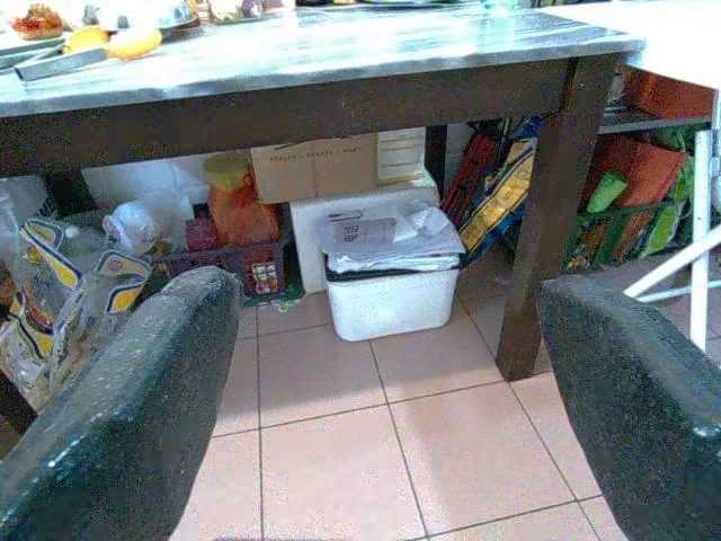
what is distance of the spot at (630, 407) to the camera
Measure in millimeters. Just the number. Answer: 70
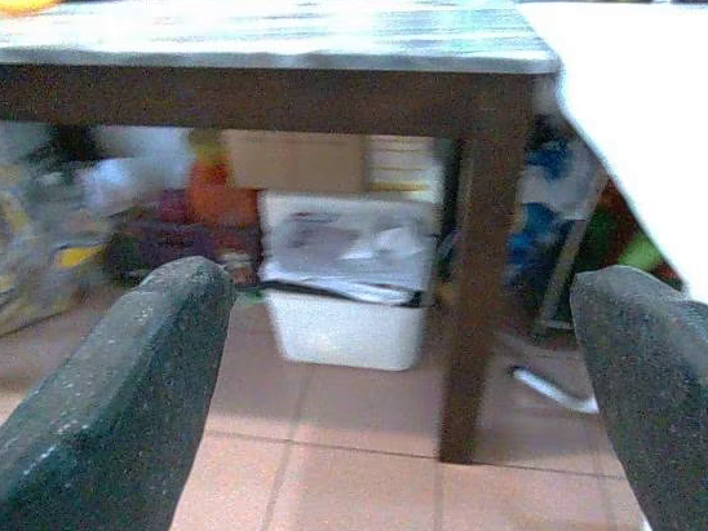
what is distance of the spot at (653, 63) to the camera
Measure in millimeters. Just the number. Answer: 440
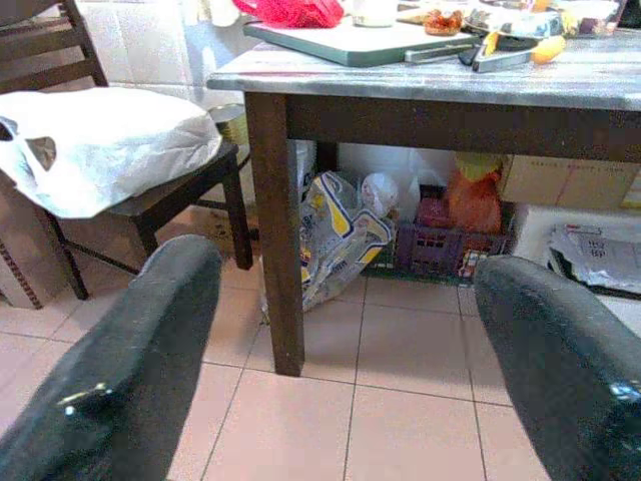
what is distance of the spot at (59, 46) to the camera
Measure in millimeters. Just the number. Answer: 932
